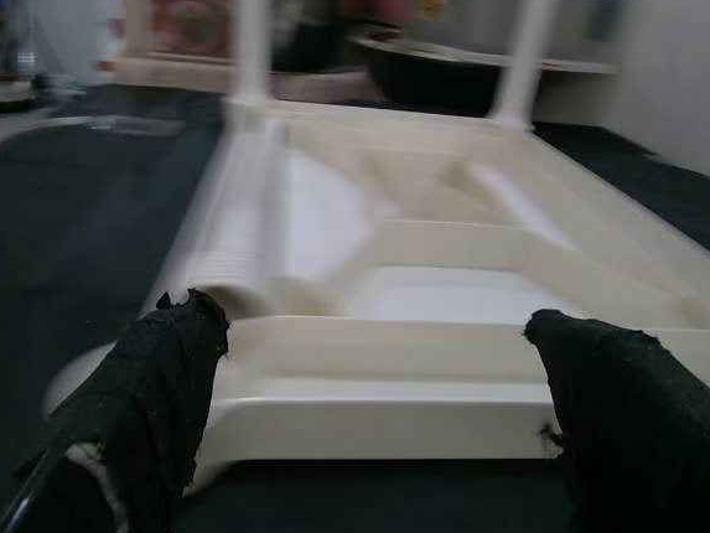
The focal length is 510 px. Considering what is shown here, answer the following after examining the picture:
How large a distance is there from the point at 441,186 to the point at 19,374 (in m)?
0.34

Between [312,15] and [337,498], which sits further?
[312,15]

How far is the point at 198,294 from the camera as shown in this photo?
10.3cm

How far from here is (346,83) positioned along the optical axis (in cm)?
101.6

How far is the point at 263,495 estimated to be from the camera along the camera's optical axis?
188 millimetres

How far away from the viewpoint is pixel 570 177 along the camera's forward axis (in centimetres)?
46.2

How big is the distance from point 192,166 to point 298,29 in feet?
2.07

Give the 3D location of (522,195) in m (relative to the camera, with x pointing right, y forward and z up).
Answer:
(0.159, 0.478, 0.068)

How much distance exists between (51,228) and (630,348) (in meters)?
0.38

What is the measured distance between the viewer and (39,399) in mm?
218

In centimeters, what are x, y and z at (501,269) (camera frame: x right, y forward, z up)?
(10.1, 34.9, -0.2)

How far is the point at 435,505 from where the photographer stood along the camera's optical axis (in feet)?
0.63

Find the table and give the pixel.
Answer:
[247, 372]

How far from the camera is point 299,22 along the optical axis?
97.7 centimetres

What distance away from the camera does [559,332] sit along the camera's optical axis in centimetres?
9.6

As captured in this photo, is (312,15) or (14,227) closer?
(14,227)

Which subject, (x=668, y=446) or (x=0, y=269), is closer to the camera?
(x=668, y=446)

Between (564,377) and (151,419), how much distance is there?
0.07 metres
